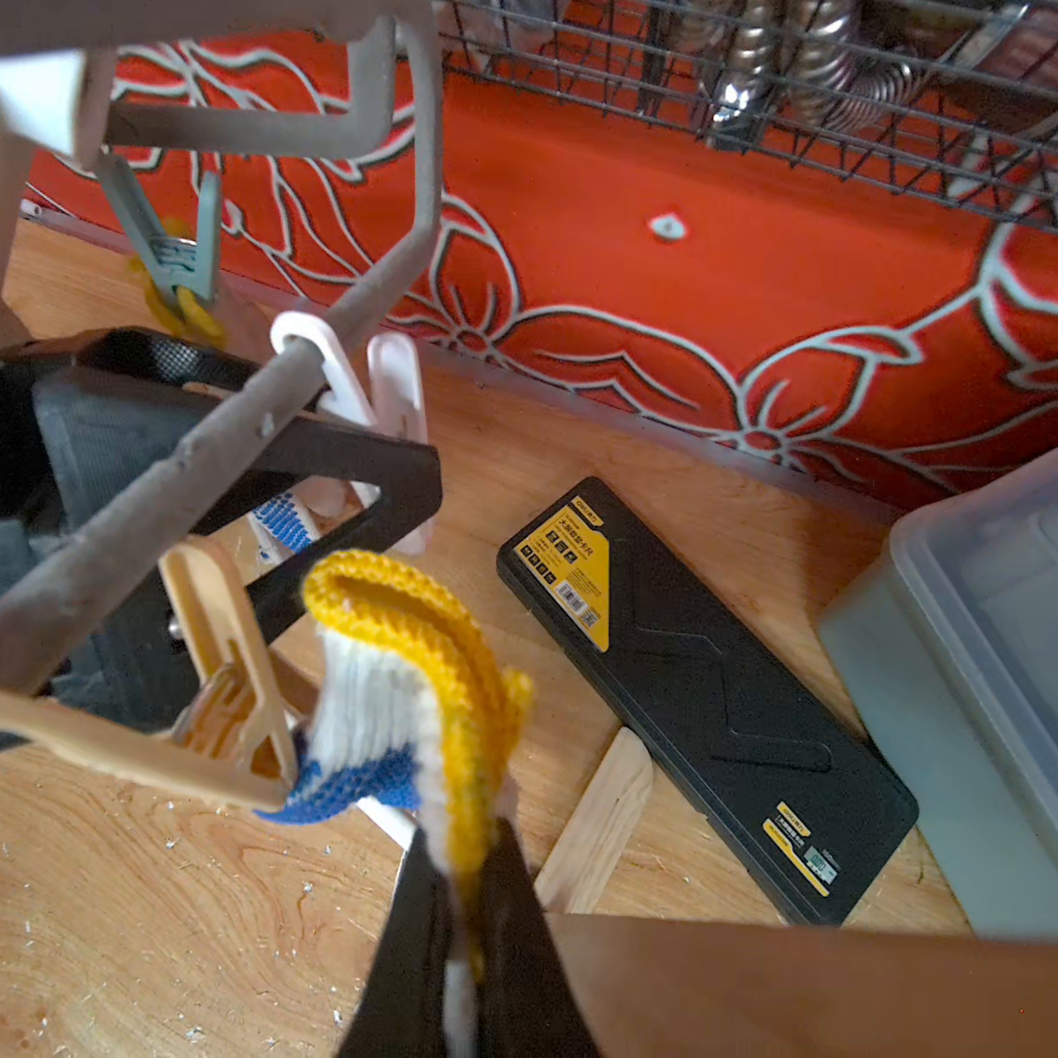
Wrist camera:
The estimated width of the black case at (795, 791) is 3.6 in.
